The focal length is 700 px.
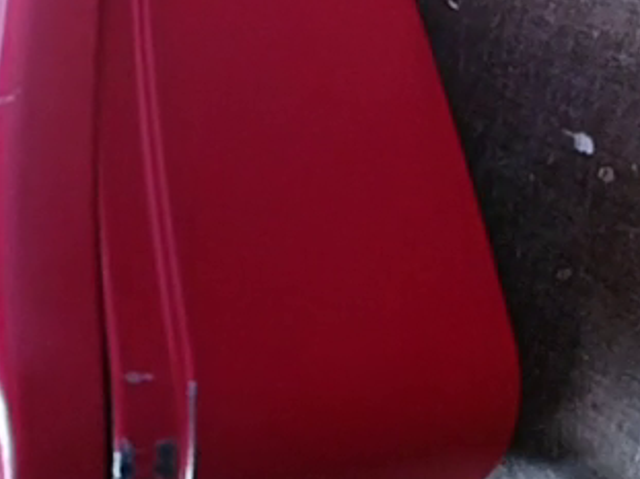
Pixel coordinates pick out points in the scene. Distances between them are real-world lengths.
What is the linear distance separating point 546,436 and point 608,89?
5.8cm

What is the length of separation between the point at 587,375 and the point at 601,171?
0.032 metres

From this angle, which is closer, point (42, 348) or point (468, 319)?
point (42, 348)

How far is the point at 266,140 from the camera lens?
95 millimetres

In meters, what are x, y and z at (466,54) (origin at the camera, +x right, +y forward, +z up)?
(0.027, 0.123, 0.034)

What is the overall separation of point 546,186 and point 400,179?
25 mm

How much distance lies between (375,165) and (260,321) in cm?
3.2

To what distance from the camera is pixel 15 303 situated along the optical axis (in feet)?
0.237

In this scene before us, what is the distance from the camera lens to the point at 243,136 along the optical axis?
0.094 metres

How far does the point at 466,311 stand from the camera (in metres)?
0.101

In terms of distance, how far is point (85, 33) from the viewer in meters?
0.087

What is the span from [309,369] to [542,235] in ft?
0.160

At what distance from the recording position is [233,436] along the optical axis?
0.079 m

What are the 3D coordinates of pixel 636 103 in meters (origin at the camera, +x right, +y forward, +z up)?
(0.047, 0.096, 0.020)

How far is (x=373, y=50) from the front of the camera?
0.114 m

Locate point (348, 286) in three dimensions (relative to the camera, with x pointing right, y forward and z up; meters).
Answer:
(0.004, 0.093, -0.006)

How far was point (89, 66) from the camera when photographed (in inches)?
3.39

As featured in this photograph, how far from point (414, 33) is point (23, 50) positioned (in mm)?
68

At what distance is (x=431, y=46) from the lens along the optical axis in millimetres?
130

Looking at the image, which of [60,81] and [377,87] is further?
[377,87]
